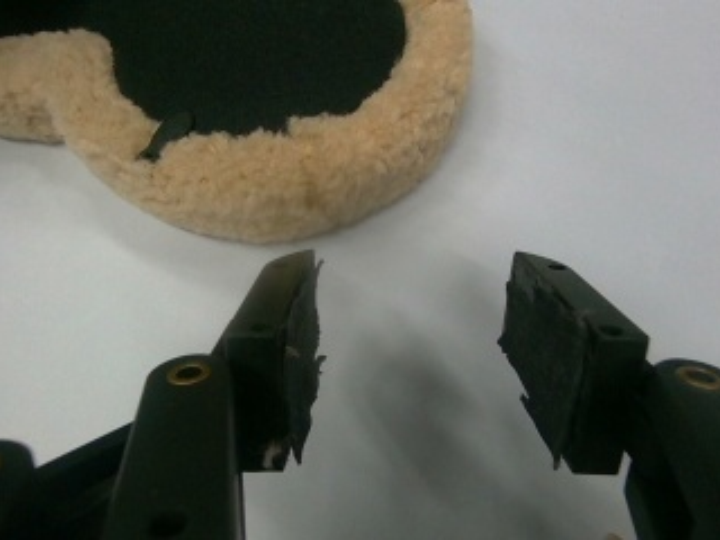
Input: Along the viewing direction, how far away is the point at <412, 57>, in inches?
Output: 5.5in.
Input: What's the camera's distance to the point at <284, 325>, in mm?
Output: 74mm.
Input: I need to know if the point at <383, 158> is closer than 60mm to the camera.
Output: No.
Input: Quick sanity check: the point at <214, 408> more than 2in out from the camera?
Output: Yes.
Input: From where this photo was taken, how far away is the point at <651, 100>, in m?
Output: 0.171m.
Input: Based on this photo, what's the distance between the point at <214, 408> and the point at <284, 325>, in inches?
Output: 0.7in.
